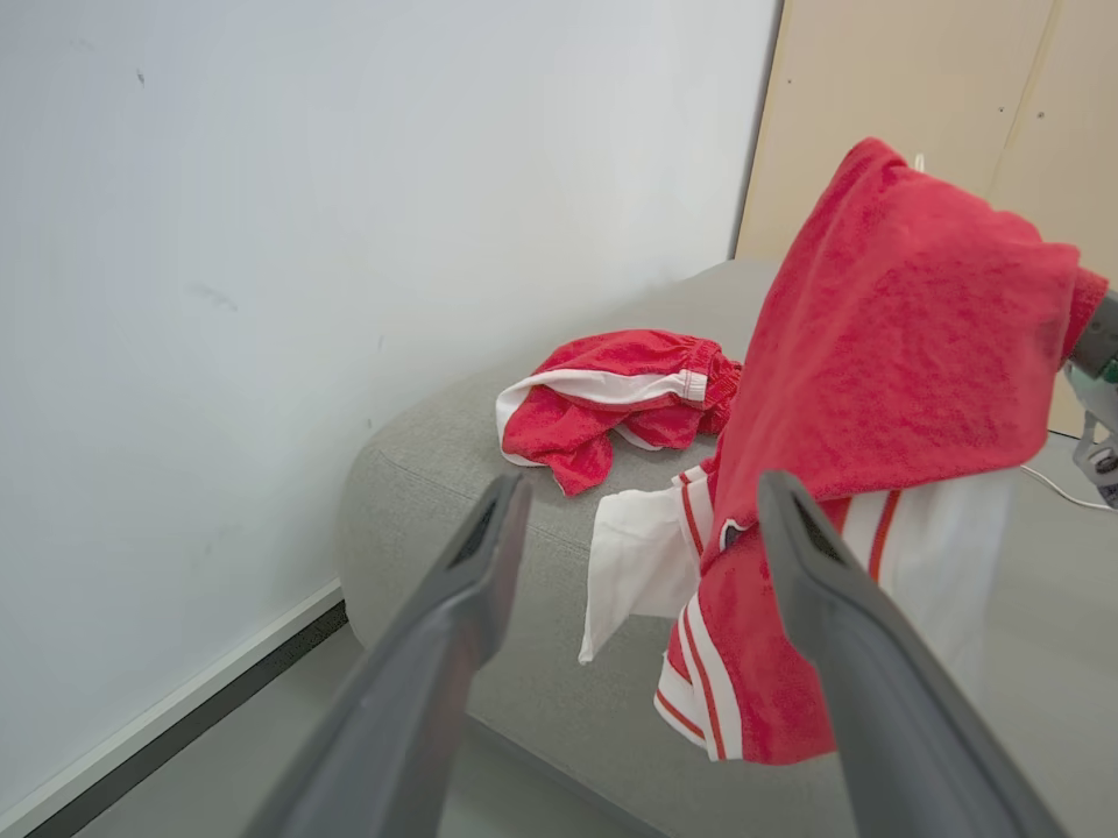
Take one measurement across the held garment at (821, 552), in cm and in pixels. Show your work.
True size ≈ 23.2 cm
Edges: (688, 740), (1043, 241)
Size in the image = √((1043 − 688)² + (740 − 241)²) = 612 px
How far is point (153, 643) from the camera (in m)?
0.51
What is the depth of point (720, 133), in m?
1.34
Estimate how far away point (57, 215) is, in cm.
35.9
